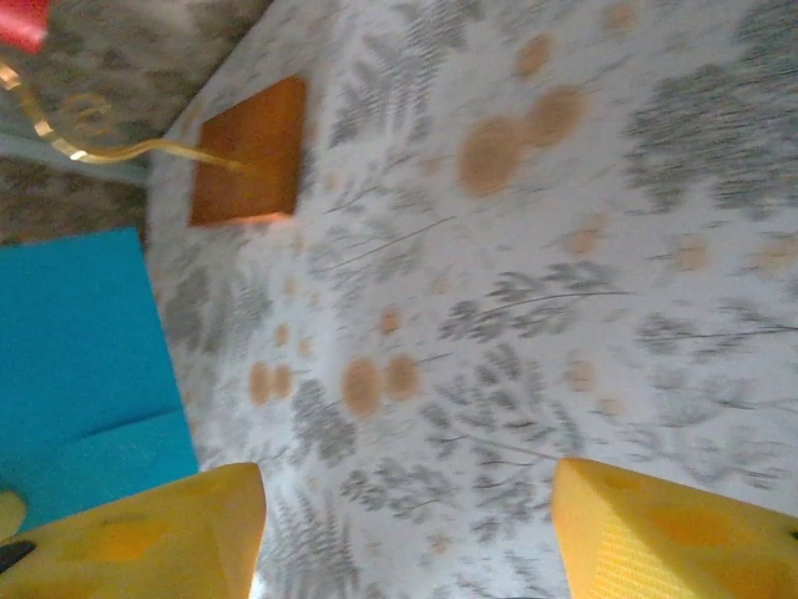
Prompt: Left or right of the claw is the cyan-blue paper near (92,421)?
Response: Left

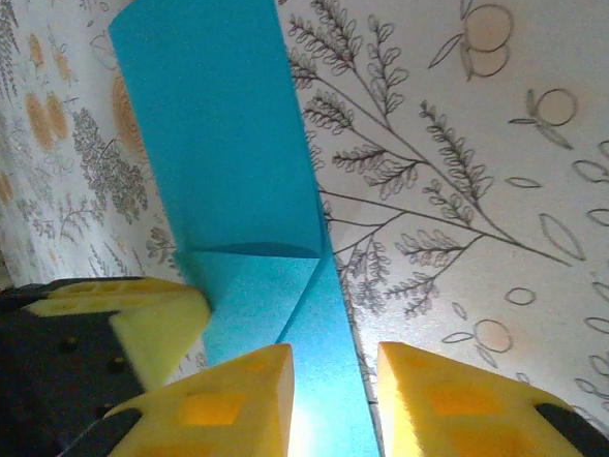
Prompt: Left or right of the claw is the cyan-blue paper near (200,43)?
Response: Left

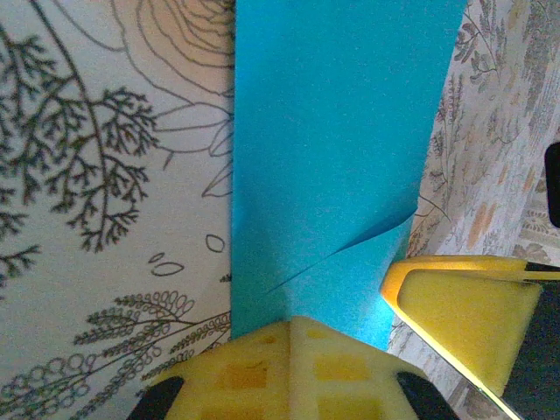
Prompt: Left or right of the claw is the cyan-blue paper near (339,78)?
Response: Right

